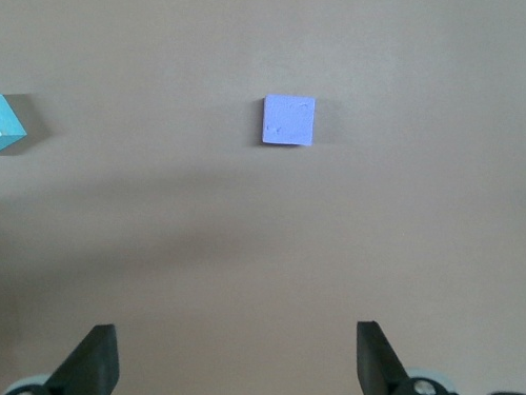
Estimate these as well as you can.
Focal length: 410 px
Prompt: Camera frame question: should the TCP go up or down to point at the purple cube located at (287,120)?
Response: up

